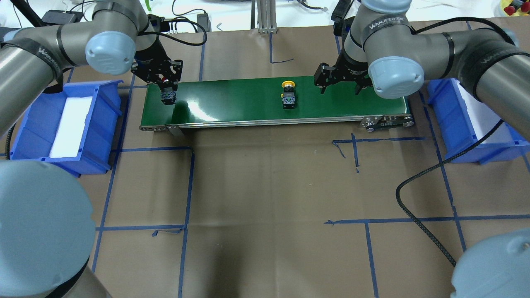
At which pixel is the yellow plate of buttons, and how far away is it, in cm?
(511, 8), 112.6 cm
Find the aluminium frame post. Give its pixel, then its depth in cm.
(266, 12), 98.6 cm
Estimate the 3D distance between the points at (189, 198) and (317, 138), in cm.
41.9
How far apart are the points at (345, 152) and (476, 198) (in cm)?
36.7
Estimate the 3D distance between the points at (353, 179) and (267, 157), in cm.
25.7
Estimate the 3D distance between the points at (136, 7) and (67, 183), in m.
0.429
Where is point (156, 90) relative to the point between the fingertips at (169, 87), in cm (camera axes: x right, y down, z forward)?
-6.5, -0.6, 7.1
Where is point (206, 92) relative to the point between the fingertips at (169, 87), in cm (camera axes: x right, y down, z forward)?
9.2, -0.1, 6.4
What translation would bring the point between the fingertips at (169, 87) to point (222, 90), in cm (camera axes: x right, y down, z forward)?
14.4, -0.5, 6.2
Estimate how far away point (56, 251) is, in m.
0.255
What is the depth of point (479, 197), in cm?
78.9
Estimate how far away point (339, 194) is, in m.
0.809
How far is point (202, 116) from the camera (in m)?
0.862
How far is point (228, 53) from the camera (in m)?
1.044
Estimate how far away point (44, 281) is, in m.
0.238
